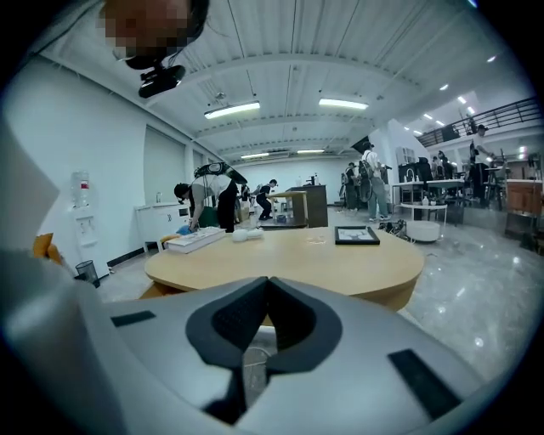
<question>Camera distance of the spot at pixel column 312, row 149? Use a full sentence.</question>
<answer>Along the camera's viewing axis, the spot at pixel column 312, row 149 is 4.70 m out.</answer>
<question>Where in the image can you see any tabletop?</question>
<answer>column 289, row 258</answer>
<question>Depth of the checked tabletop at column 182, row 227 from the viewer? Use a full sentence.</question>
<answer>I can't tell, because I don't see any checked tabletop.</answer>
